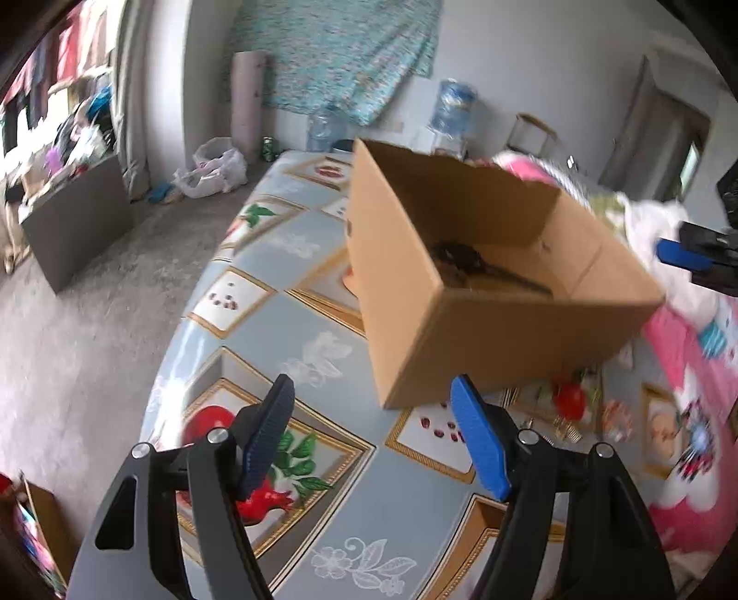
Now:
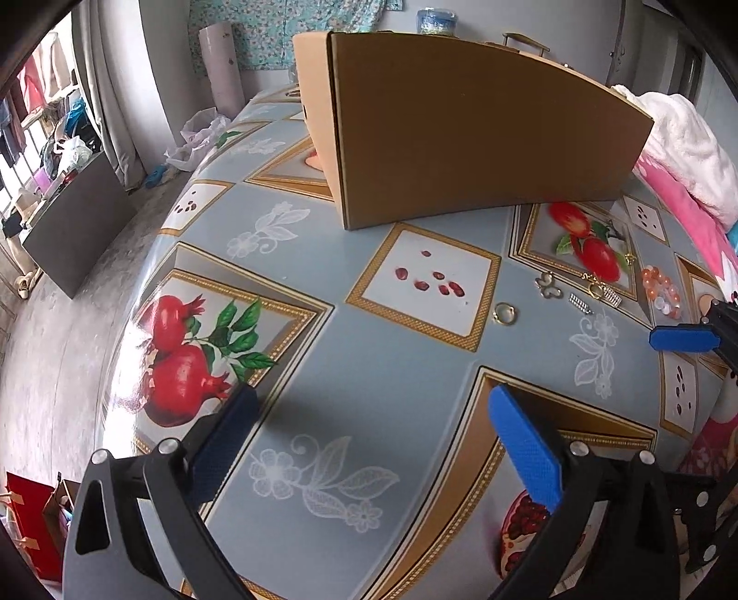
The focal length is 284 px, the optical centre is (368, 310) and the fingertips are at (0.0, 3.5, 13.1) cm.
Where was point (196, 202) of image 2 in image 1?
[236, 301]
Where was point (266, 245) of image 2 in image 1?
[315, 378]
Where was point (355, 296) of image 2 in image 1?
[391, 439]
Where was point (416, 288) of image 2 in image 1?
[435, 435]
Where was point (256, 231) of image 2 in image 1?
[304, 360]
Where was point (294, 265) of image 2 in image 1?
[341, 406]
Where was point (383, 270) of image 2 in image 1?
[412, 419]
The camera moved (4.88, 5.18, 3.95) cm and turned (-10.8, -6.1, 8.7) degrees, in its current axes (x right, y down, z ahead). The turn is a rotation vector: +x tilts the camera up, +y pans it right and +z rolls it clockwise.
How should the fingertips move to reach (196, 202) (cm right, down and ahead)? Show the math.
Same point in image 1: (236, 301)
Lens distortion: too large to triangulate
Depth by eye ≈ 18.6 cm
Right of the camera ≈ -13.8 cm
Down from the camera ≈ -8.7 cm
Offset = (right, down, depth) - fingertips = (-13.8, -8.7, 18.6) - (0.0, 3.5, 13.1) = (-13.8, -12.2, 5.5) cm
If I closed now, would that point be between the fingertips? no
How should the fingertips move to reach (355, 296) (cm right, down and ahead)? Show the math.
Same point in image 1: (391, 439)
Lens distortion: small
With the camera's turn undone = (391, 439) rotated by (10.8, 6.1, -8.7) degrees = (434, 374)
Parallax in x = 434 - 355 = 79 px
Pixels from centre = 434 - 368 = 66 px
Depth = (focal length · move right - pixels from centre · move ahead) / parallax = (284 · 4.88 - 66 · 3.95) / 79 = (1385.92 - 260.7) / 79 = 1125.22 / 79 = 14.2 cm
Right of the camera = (x - centre x) · depth / focal length = (355 - 368) · 14.2 / 284 = -0.7 cm
Down from the camera = (y - centre y) · depth / focal length = (296 - 310) · 14.2 / 284 = -0.7 cm
Offset = (right, down, depth) - fingertips = (-0.7, -0.7, 14.2) - (0.0, 3.5, 13.1) = (-0.7, -4.2, 1.1) cm
If I closed now, would that point be between the fingertips? no
